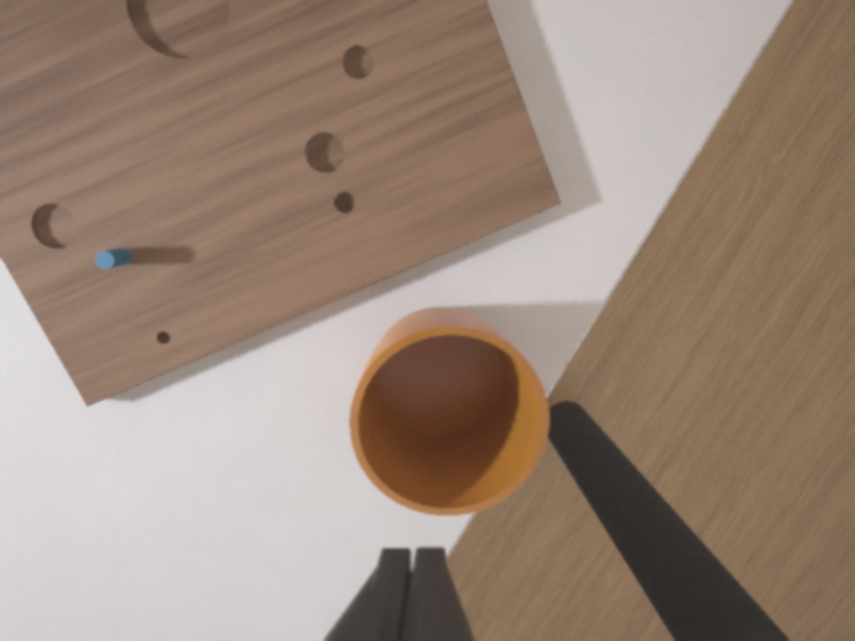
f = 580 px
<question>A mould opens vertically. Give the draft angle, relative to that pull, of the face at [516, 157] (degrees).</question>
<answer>90</answer>
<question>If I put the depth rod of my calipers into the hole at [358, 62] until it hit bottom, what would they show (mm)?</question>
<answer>4</answer>
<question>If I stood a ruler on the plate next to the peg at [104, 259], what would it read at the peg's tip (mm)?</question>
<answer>15</answer>
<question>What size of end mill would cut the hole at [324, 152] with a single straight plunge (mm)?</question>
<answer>15</answer>
